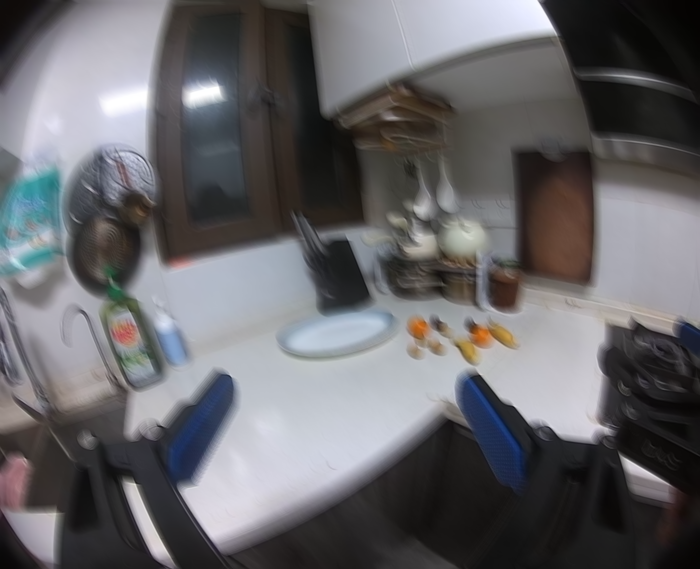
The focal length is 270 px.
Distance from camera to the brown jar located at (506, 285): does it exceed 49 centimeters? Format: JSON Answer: {"result": true}
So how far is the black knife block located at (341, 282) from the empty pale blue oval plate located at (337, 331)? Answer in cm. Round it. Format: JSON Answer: {"result_cm": 16}
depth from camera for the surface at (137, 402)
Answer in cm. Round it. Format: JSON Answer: {"result_cm": 44}
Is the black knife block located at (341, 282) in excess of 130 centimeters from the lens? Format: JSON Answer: {"result": false}
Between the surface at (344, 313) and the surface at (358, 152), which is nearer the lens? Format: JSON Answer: {"result": "surface at (344, 313)"}
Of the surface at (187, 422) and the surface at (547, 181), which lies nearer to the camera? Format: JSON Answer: {"result": "surface at (187, 422)"}
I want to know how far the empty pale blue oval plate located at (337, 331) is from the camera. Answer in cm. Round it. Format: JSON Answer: {"result_cm": 73}
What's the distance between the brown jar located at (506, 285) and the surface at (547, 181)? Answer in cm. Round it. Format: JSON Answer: {"result_cm": 34}
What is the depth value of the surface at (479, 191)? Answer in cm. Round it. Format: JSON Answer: {"result_cm": 80}
